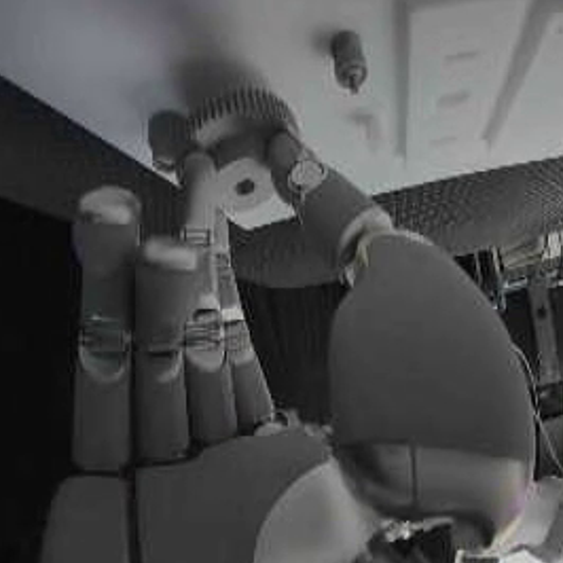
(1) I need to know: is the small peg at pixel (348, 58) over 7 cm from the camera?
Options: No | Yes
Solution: Yes
